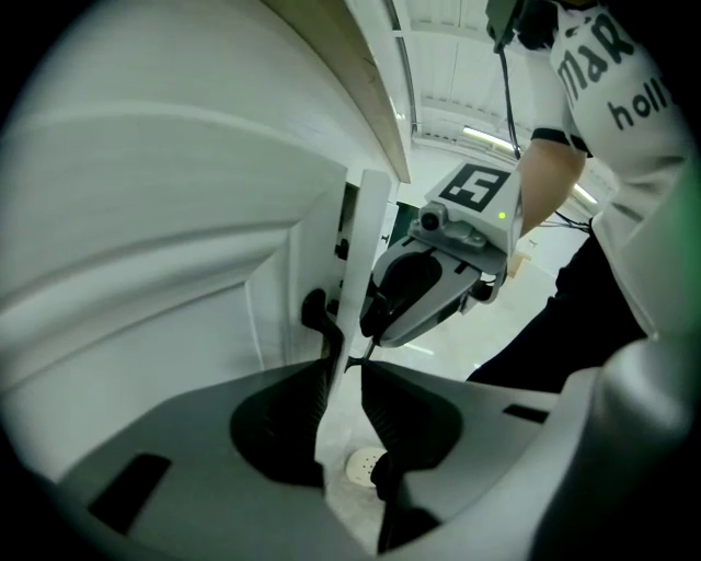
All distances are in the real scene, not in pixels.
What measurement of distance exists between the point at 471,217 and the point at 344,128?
0.153 m

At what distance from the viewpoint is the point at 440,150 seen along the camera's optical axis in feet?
10.193

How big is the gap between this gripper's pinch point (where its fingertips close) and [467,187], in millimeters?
169

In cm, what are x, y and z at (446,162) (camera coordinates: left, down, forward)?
(-226.5, -270.4, 298.3)

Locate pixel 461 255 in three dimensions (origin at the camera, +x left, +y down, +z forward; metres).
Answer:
(-0.095, -0.020, 0.121)

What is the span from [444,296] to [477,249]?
0.159 feet

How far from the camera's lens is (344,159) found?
0.536 ft

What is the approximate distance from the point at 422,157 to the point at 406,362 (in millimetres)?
4574

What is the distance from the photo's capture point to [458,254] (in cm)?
12.4

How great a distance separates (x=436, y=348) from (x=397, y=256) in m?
1.002

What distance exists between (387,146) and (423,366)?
95.7 cm

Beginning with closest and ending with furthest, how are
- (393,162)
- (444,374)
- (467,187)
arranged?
(467,187) < (393,162) < (444,374)

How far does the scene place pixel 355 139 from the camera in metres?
0.166

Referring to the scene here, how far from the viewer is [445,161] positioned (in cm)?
300.7

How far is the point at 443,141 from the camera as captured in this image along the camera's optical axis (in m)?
2.920

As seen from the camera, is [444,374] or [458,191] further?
[444,374]

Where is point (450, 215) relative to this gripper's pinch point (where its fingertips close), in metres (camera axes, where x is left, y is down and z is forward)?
(-0.085, -0.112, 0.020)

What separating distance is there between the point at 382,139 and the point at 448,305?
0.282 meters

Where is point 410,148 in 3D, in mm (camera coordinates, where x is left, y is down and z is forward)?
(-1591, -3358, 3394)

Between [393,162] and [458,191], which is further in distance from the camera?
[393,162]

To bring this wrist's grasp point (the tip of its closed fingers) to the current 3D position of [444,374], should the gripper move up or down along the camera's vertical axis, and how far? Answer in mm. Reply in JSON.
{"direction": "down", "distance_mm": 458}

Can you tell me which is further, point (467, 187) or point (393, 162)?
point (393, 162)

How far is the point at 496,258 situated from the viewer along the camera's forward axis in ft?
0.331

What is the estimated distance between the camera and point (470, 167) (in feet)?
0.394

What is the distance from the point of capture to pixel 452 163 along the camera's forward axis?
9.558ft

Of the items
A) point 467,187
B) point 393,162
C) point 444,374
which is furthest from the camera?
point 444,374
